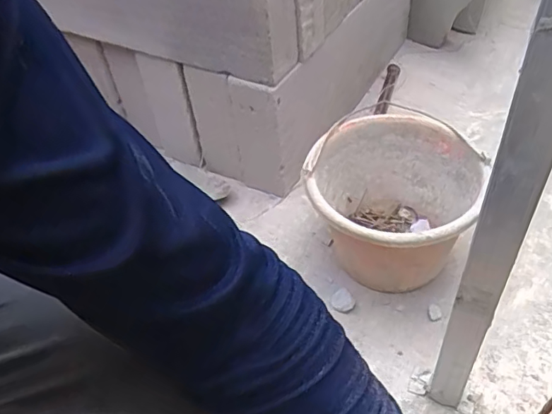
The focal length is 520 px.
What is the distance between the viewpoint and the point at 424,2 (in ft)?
3.758

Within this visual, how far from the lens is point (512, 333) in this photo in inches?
25.13

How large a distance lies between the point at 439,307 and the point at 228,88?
42.4cm

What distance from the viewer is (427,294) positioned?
0.689 meters

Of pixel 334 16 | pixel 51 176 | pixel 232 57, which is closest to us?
pixel 51 176

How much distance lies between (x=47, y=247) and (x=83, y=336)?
5.53 inches

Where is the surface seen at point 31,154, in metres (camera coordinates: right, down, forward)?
(-0.093, -0.019, 0.232)

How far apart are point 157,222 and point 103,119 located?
50 mm

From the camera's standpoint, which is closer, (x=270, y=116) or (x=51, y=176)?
(x=51, y=176)

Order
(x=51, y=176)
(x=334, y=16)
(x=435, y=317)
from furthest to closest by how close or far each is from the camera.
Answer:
(x=334, y=16), (x=435, y=317), (x=51, y=176)

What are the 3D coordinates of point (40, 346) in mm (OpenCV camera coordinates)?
(-145, 91, 365)

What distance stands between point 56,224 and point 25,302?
156mm

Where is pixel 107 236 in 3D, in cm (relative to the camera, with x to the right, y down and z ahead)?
(-7.1, 1.4, 24.9)

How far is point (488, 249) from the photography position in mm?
396

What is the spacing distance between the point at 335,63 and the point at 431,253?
0.410 meters

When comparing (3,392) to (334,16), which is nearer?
(3,392)

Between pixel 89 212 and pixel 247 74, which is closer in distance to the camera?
pixel 89 212

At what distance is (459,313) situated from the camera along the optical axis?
462mm

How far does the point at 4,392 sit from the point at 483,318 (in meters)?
0.363

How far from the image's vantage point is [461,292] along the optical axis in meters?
0.443

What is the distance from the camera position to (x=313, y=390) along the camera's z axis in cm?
30.1

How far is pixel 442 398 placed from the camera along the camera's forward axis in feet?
1.862

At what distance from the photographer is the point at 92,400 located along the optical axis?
0.352 metres
